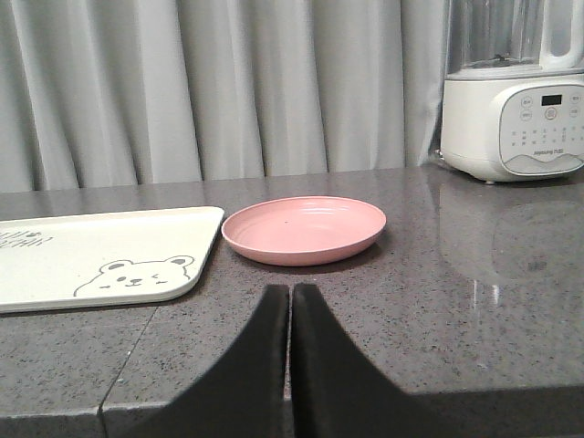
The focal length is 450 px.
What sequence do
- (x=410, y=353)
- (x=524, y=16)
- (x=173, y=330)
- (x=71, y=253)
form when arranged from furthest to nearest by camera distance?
1. (x=524, y=16)
2. (x=71, y=253)
3. (x=173, y=330)
4. (x=410, y=353)

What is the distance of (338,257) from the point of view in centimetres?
47.7

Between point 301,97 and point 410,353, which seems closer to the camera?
point 410,353

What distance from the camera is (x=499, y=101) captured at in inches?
26.57

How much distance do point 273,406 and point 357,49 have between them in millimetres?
873

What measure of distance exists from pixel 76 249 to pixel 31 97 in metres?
0.46

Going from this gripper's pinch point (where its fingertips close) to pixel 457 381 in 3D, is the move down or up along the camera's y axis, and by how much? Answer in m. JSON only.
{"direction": "down", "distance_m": 0.088}

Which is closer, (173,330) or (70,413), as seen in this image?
(70,413)

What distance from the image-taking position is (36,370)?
1.151 ft

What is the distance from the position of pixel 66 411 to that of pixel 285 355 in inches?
11.31

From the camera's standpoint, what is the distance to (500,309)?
386 millimetres

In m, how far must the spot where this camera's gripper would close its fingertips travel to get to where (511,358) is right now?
0.27

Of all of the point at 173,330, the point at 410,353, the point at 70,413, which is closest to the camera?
the point at 70,413

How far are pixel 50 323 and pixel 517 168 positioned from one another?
653mm

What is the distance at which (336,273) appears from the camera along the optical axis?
47.1 cm

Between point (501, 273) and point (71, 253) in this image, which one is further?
point (71, 253)

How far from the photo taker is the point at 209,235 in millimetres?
572

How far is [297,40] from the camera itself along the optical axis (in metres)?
0.85

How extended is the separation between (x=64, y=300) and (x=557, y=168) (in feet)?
2.27

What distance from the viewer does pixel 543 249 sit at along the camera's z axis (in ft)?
1.62

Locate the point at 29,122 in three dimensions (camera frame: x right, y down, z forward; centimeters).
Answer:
(-52.7, -16.8, 91.9)

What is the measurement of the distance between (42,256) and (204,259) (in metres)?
0.23

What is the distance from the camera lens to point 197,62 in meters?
0.88

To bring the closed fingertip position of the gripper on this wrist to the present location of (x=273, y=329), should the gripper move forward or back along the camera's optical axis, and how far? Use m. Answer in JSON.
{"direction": "back", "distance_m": 0.029}

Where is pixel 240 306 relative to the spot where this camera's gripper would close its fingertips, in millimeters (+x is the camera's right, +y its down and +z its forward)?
(-47, 63, 300)

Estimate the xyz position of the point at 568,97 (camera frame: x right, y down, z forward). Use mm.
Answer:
(407, -160, 669)

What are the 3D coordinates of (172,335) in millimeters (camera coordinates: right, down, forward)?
(-100, 109, 383)
